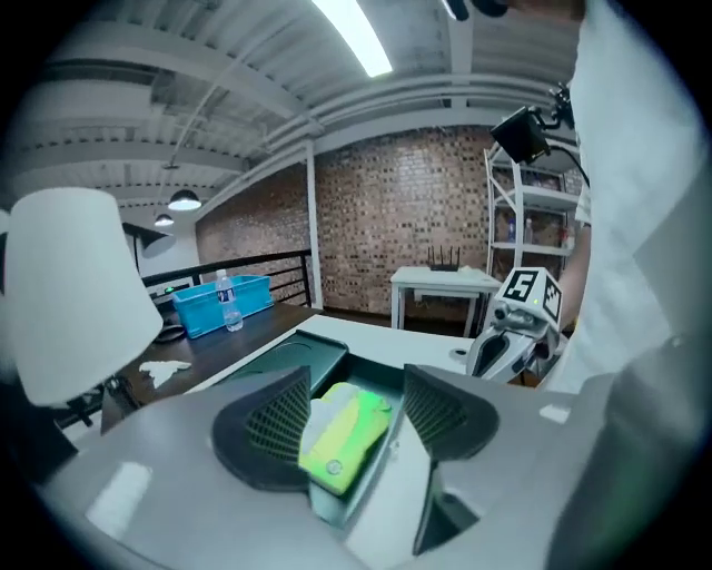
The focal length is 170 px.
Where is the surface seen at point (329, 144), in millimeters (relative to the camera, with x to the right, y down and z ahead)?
(-361, -1965, 1936)

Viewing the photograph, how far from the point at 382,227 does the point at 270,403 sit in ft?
6.867

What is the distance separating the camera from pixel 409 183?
1.712 meters

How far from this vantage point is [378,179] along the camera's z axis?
6.042ft

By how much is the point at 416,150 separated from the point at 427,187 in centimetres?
47.5

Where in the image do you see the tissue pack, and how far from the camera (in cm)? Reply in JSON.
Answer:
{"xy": [347, 435], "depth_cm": 14.8}

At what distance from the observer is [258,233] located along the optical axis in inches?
113.92

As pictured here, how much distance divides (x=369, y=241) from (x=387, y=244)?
235mm

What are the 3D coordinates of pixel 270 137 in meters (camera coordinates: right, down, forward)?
(-1.298, -2.247, 1.910)

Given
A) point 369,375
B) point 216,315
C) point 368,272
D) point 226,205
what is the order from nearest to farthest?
point 369,375 < point 216,315 < point 368,272 < point 226,205

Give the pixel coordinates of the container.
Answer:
(362,491)

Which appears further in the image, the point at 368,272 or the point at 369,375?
the point at 368,272

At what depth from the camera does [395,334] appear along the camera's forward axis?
489 mm

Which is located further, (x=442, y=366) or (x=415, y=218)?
(x=415, y=218)

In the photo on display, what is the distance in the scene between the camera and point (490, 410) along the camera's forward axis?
0.128ft

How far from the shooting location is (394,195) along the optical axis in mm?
1820

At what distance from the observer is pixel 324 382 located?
24.2 centimetres

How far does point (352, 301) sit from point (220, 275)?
77.50 inches

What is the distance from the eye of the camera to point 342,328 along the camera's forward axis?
1.761 feet
